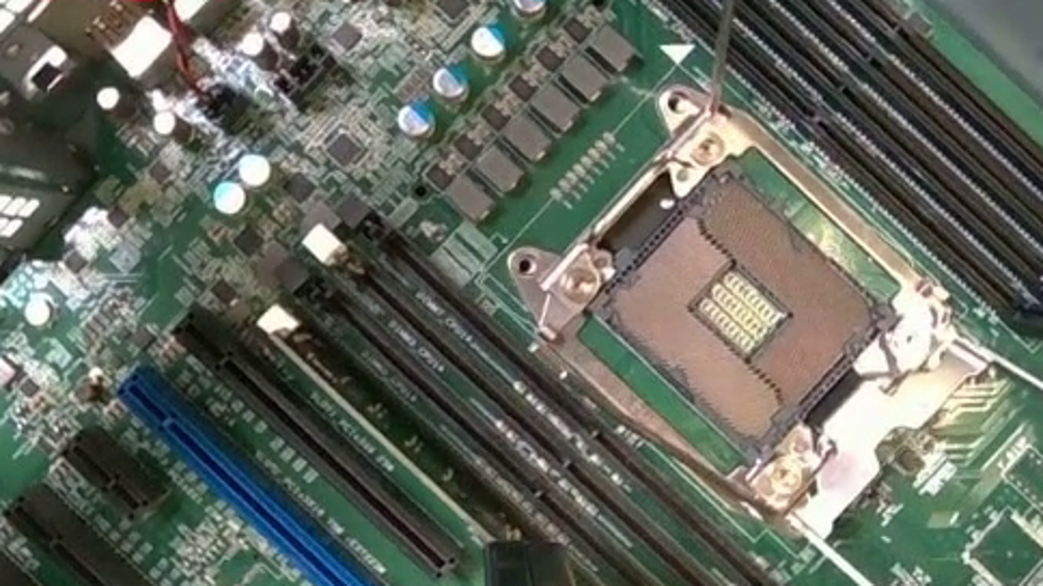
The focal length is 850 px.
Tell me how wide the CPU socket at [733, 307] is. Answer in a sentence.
The CPU socket at [733, 307] measures 8.8 cm across.
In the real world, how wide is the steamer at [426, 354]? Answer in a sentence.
I don't see any steamer in this image.
